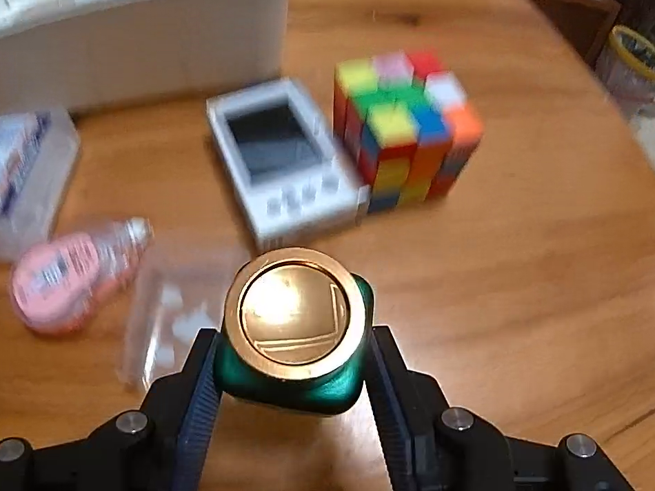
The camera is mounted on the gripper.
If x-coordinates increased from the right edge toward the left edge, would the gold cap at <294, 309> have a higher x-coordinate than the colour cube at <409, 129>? Yes.
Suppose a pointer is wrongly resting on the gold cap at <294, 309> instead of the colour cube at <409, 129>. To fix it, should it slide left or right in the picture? Right.
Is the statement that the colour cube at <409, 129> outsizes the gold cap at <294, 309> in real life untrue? No.
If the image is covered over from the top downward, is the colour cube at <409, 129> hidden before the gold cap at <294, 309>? Yes.
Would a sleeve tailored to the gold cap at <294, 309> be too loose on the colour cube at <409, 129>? No.
